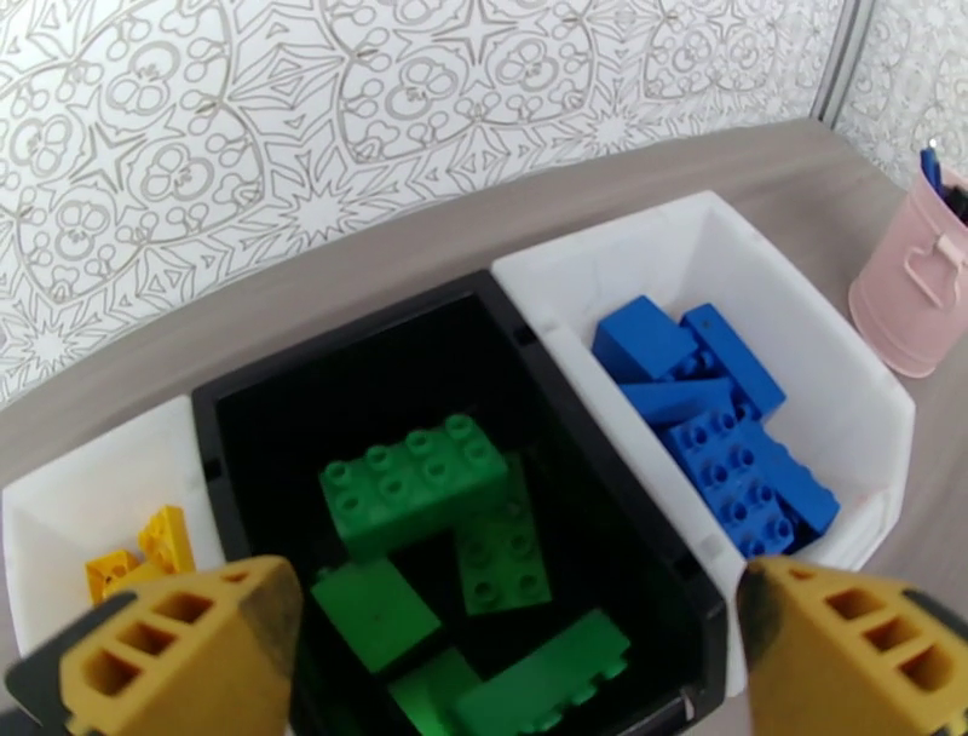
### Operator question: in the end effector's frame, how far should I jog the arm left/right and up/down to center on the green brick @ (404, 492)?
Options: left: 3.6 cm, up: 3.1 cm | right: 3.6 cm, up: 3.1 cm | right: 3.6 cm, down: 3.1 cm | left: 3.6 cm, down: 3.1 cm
left: 3.6 cm, down: 3.1 cm

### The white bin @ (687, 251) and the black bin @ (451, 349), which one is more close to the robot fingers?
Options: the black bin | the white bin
the black bin

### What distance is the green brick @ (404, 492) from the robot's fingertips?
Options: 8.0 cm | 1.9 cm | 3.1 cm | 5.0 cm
8.0 cm

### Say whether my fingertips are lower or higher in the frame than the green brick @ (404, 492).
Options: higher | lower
lower

